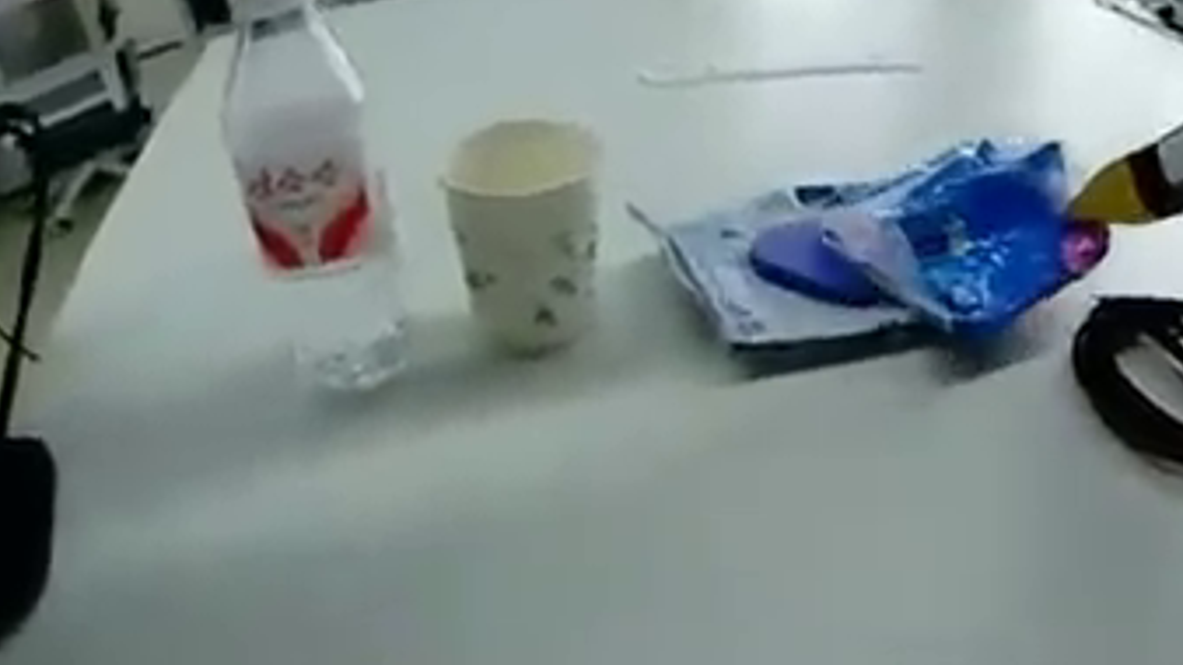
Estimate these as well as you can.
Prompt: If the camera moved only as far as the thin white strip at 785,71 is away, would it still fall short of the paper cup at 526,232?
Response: No.

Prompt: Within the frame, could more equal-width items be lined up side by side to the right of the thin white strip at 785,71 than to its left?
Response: No.

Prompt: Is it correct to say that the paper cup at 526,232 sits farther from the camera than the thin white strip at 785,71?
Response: No.

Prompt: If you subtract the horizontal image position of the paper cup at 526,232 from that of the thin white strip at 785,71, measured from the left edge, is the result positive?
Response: Yes.

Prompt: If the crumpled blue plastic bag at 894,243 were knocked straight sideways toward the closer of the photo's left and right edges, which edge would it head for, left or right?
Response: Right.

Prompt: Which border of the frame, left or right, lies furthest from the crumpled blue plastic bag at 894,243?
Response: Left.

